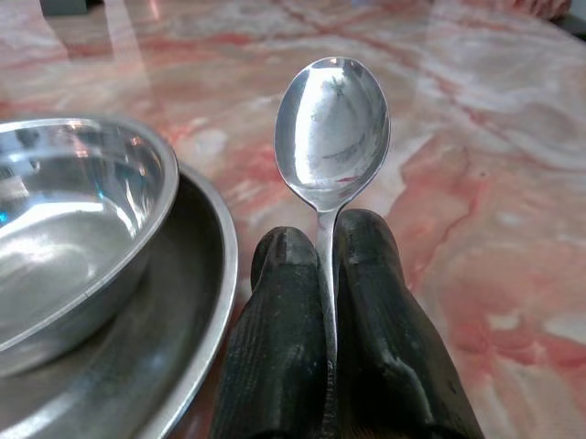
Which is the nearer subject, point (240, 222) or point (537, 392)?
point (537, 392)

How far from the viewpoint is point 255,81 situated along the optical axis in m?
0.342

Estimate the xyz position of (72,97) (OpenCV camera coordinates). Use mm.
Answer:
(-195, -109, 325)

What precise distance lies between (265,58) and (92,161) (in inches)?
10.24

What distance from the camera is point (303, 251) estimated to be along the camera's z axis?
3.25 inches

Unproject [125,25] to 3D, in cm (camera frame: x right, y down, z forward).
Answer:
(-23.0, -26.7, 50.1)

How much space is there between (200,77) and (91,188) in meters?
0.207

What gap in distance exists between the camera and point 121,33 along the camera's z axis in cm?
47.1

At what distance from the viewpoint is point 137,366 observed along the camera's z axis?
13.3 cm

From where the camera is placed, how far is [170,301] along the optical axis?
0.511ft

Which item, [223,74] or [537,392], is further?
[223,74]

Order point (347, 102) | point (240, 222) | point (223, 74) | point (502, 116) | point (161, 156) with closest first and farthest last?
point (347, 102) → point (161, 156) → point (240, 222) → point (502, 116) → point (223, 74)

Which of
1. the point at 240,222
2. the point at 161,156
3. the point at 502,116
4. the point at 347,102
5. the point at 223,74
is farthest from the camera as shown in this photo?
the point at 223,74

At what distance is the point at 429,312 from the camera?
0.155 metres

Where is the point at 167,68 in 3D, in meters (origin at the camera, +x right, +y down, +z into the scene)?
(-0.129, -0.155, 0.373)

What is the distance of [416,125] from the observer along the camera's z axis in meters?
0.274

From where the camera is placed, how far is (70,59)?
40.0 centimetres

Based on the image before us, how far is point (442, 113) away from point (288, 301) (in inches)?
10.64

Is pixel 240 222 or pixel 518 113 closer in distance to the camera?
pixel 240 222

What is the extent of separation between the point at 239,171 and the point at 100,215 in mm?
85

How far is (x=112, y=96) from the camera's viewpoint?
0.323 meters

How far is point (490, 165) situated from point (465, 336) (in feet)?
0.430

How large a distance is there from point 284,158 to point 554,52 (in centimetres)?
41.3
